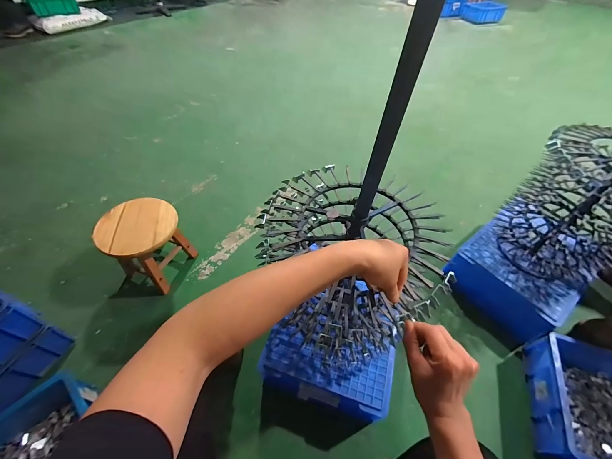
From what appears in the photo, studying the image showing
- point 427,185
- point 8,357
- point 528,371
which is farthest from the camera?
point 427,185

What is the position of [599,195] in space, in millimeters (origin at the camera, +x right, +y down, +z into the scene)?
(708, -83, 660)

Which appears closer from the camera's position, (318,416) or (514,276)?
(318,416)

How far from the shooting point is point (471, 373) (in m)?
0.342

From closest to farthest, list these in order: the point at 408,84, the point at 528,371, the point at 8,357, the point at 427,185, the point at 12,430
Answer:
the point at 408,84 → the point at 12,430 → the point at 8,357 → the point at 528,371 → the point at 427,185

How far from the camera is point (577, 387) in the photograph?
786 millimetres

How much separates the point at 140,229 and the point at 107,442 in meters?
0.617

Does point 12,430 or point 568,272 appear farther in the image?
point 568,272

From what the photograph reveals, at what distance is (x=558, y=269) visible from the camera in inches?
32.83

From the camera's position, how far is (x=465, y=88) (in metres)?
1.659

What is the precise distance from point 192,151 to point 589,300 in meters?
1.986

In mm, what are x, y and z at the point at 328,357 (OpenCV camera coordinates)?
(59, 333, 710)

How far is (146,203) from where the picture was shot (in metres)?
0.929

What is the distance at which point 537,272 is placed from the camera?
0.877 meters

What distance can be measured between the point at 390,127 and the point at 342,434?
0.791 m

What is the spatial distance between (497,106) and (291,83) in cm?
124.5

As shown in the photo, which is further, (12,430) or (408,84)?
(12,430)

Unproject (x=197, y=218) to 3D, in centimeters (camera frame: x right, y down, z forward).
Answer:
(-53.4, -5.6, 134.3)

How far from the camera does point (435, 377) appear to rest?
1.138 ft

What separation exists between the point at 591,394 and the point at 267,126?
5.764ft

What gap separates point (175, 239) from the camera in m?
0.973

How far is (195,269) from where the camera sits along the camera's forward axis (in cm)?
107.1

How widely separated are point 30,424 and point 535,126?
234.8 cm
